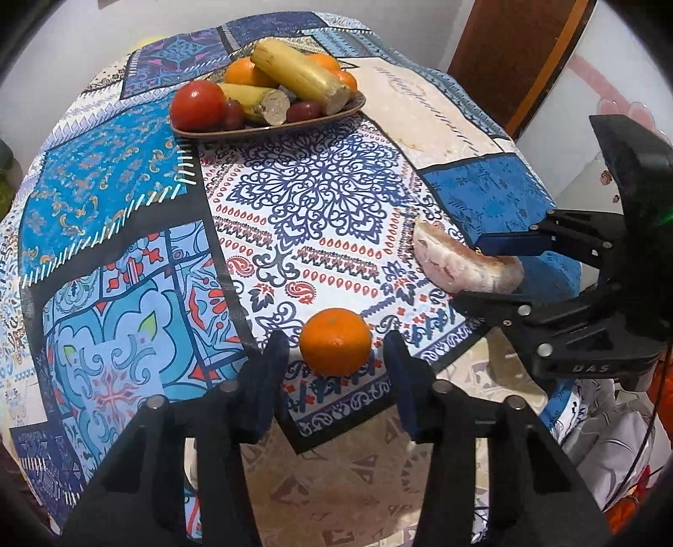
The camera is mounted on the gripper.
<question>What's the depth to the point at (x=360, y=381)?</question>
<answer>Its depth is about 4.9 inches.</answer>
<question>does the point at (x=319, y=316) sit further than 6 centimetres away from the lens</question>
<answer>Yes</answer>
